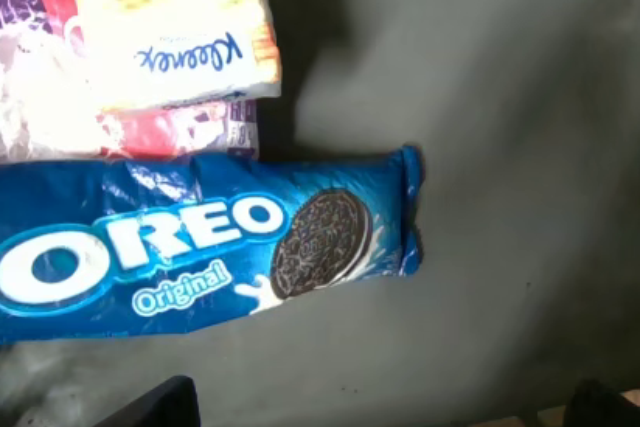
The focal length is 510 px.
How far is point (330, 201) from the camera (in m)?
0.191
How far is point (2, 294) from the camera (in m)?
0.146
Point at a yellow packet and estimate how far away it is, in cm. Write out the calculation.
Location: (170, 0)
Edge pixels: (83, 30), (267, 12)
Size in the image = √((267 - 83)² + (30 - 12)²) = 185 px
Actual size ≈ 5.1 cm
Distance = focal length × actual size / size in the image = 510 × 5.1 / 185 = 14.1 cm
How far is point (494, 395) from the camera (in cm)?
25.3
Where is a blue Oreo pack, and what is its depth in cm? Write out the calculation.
Location: (76, 249)
Edge pixels: (147, 162), (154, 333)
Size in the image = √((154 - 147)² + (333 - 162)²) = 171 px
Actual size ≈ 5.6 cm
Distance = focal length × actual size / size in the image = 510 × 5.6 / 171 = 16.7 cm
